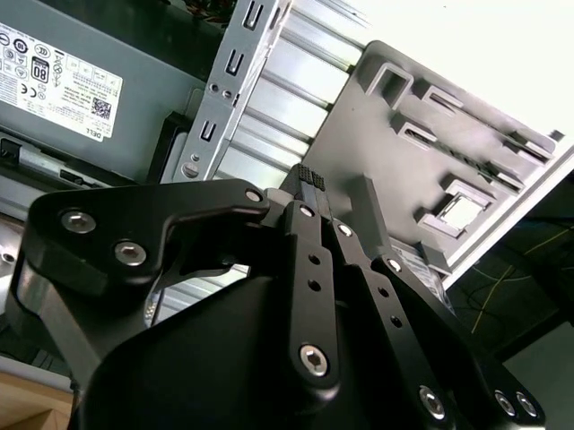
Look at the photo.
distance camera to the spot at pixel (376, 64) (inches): 12
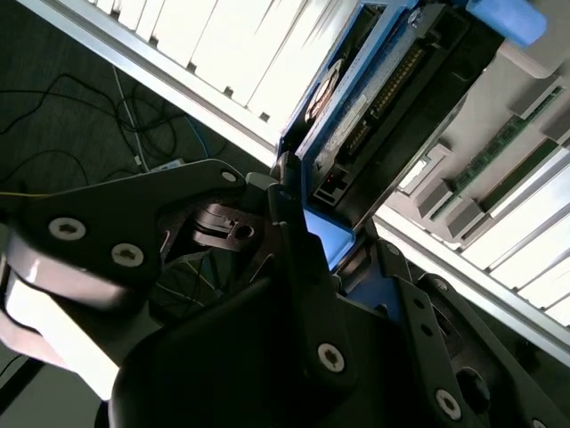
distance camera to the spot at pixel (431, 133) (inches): 5
